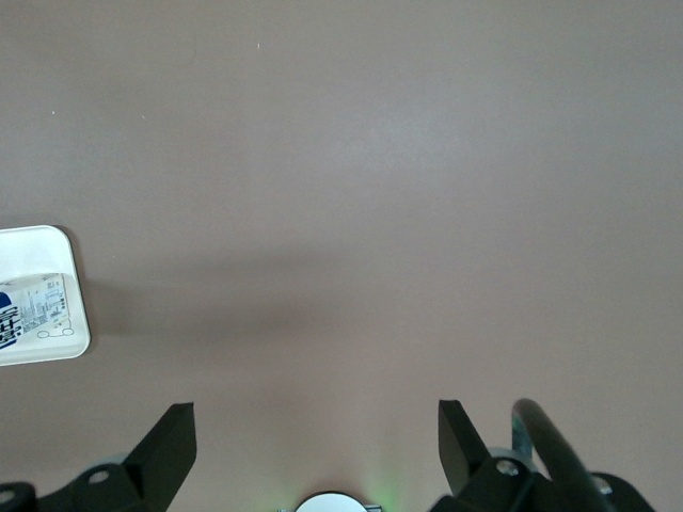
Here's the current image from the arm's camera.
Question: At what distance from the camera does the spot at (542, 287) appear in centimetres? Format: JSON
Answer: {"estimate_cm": 67.6}

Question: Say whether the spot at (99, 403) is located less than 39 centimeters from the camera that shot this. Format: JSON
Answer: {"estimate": false}

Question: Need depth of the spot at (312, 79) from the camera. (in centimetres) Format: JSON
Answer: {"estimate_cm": 61.4}

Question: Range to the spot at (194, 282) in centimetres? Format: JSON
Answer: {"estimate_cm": 66.4}

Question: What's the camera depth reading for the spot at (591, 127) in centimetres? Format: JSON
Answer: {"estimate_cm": 63.3}

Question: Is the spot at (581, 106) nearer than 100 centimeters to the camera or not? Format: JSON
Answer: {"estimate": true}

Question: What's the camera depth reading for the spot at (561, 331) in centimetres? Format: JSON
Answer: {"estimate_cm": 69.0}

